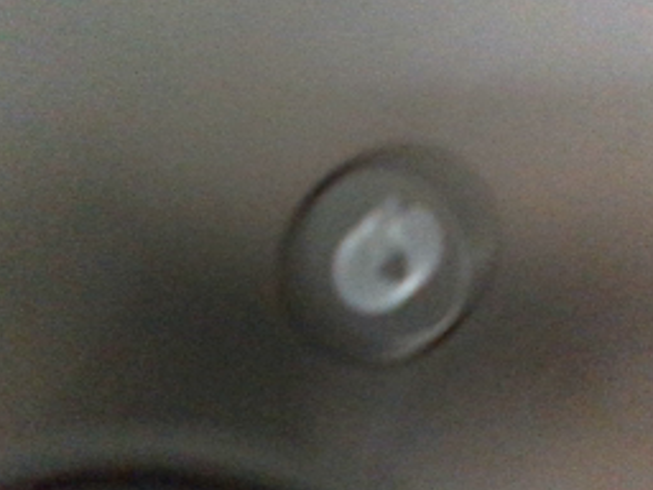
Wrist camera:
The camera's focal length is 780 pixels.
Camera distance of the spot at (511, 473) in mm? The distance from the camera to the spot at (511, 473) comes out to 47 mm.
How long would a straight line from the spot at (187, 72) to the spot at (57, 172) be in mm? The straight-line distance between the spot at (187, 72) and the spot at (57, 172) is 11 mm.
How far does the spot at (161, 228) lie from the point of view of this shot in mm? The distance between the lens and the spot at (161, 228) is 50 mm.
